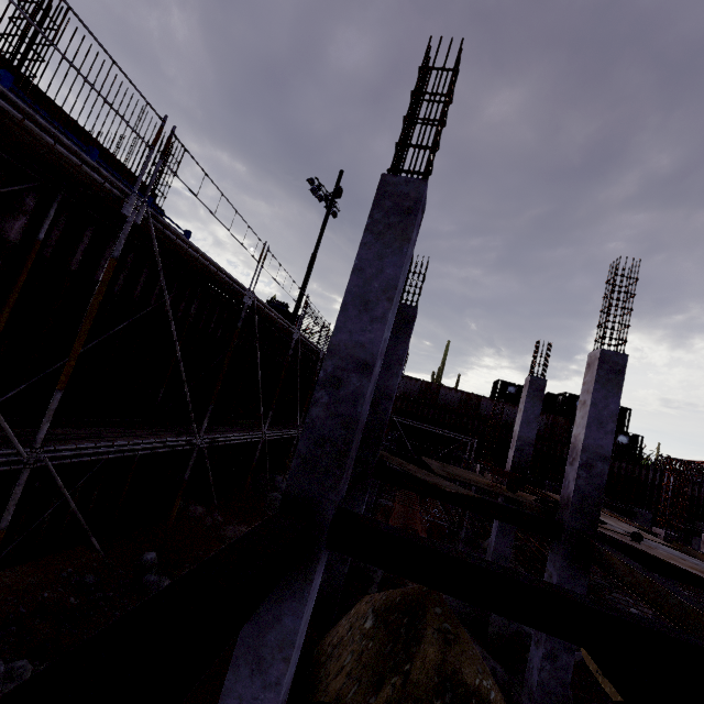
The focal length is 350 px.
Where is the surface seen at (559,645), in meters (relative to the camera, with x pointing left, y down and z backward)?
(-4.35, 6.15, -7.38)

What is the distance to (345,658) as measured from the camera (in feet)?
19.3

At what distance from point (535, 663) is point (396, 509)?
25.1 feet

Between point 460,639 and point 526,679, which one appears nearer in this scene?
point 460,639

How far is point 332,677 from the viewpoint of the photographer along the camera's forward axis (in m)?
5.82

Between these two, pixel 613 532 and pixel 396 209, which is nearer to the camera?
pixel 396 209

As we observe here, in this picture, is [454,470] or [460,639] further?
[454,470]

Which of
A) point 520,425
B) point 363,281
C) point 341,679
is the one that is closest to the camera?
point 363,281

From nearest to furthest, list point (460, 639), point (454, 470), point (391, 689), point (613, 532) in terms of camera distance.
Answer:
point (391, 689) < point (460, 639) < point (613, 532) < point (454, 470)

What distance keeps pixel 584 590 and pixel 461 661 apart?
4535 millimetres

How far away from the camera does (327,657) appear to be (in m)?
6.39

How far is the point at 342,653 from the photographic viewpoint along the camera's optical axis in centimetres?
604

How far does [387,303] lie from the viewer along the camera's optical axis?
13.7 feet

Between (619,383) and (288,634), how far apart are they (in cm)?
849

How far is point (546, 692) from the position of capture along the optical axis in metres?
7.26

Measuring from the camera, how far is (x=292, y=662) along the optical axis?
12.3ft

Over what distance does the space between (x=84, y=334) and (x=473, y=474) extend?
493 inches

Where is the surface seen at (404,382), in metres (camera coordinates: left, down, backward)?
(-5.32, 3.08, -35.81)

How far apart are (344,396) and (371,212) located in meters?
2.33

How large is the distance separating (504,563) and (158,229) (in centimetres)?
1420

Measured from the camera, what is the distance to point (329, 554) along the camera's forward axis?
8.42 meters

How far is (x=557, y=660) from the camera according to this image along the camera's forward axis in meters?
7.33

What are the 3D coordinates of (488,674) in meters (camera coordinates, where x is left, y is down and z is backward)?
(-1.83, 4.31, -4.70)
